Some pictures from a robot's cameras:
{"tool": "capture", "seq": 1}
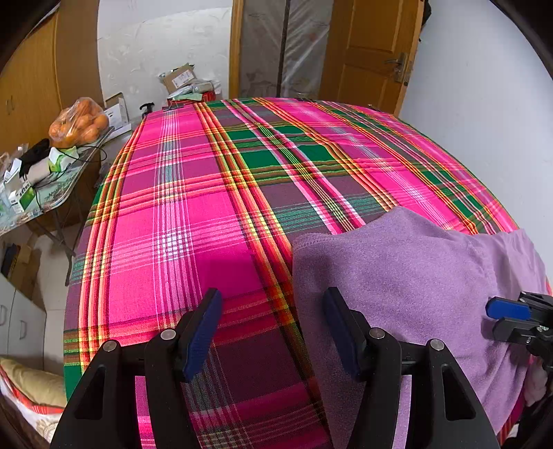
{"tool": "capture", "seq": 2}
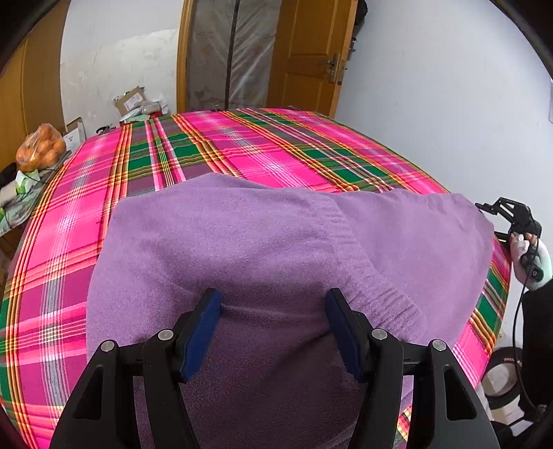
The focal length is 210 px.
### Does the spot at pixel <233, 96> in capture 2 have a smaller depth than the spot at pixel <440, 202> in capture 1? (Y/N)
N

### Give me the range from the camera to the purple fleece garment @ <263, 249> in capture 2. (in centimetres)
Roughly 13.9 centimetres

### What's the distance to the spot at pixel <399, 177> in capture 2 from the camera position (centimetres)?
Roughly 33.6 centimetres

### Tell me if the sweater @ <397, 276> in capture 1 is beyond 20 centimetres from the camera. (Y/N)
N

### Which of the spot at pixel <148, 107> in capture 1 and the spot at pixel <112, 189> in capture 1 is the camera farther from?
The spot at pixel <148, 107> in capture 1

